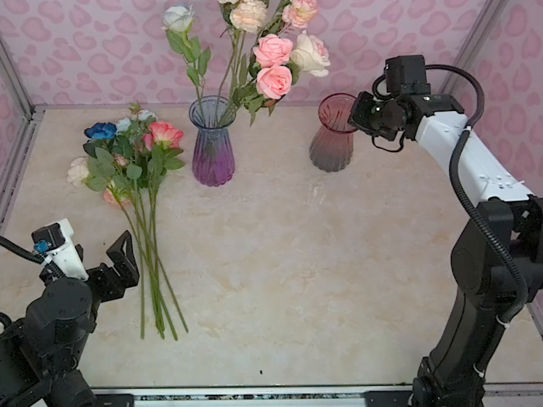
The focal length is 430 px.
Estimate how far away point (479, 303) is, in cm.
54.0
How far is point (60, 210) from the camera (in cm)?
101.6
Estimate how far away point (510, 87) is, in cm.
100.3
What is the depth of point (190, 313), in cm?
86.5
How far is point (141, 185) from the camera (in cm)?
102.6
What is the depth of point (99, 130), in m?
1.044
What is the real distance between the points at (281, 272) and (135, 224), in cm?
33.5
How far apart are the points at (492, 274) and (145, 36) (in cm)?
88.0
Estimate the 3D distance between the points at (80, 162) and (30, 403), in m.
0.606
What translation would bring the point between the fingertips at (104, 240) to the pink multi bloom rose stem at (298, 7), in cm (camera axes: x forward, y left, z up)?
5.5, -33.0, 39.9
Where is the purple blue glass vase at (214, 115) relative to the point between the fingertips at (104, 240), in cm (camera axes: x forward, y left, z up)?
25.0, -18.1, 22.0
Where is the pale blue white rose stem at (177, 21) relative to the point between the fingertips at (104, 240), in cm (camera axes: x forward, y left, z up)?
13.8, -11.0, 39.7
